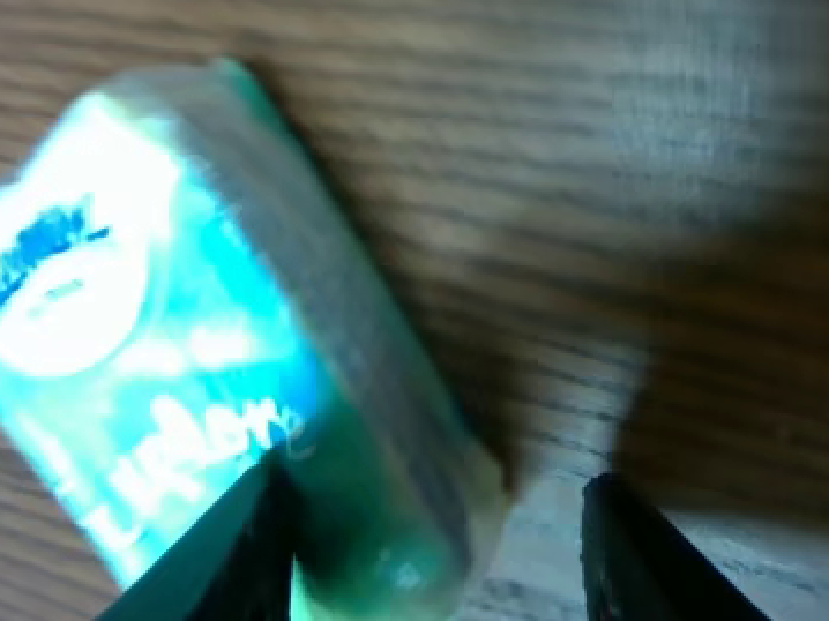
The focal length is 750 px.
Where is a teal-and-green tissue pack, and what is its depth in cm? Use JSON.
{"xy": [148, 298], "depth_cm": 8.7}
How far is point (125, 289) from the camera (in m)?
0.087
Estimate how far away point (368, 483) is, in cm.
8.6
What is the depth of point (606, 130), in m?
0.087
